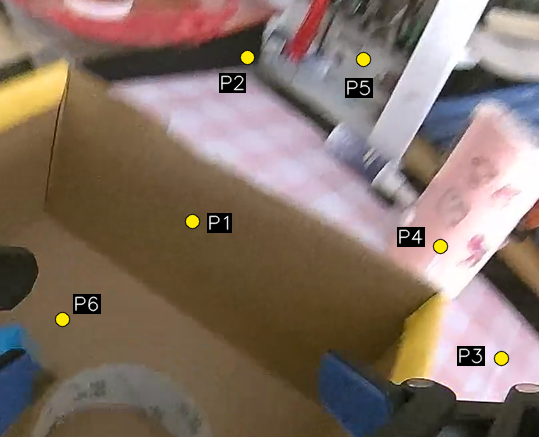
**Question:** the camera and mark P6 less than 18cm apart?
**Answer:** Nope.

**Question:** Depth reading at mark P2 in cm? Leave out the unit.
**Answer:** 63.4

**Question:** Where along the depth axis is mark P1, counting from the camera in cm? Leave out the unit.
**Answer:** 26.7

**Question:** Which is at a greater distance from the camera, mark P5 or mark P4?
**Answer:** mark P5

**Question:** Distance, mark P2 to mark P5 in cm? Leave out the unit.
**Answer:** 16.7

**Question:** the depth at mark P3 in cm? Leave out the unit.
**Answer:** 41.2

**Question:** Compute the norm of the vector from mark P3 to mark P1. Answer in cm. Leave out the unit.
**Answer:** 32.2

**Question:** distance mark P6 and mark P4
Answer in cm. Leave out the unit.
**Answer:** 29.9

